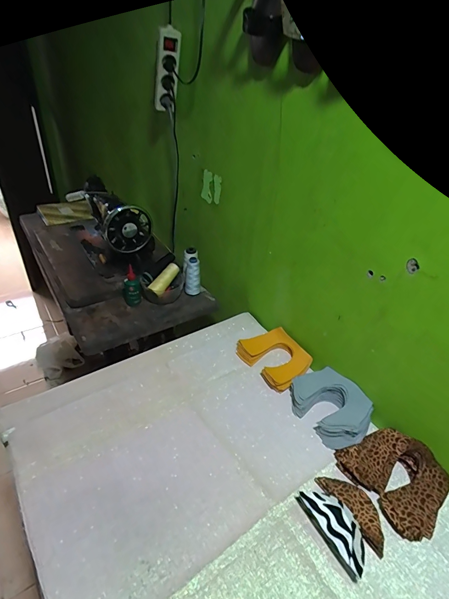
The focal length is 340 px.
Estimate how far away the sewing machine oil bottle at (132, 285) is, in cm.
93.9
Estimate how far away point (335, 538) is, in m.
0.51
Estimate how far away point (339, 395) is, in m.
0.68
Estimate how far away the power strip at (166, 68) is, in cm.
83.1
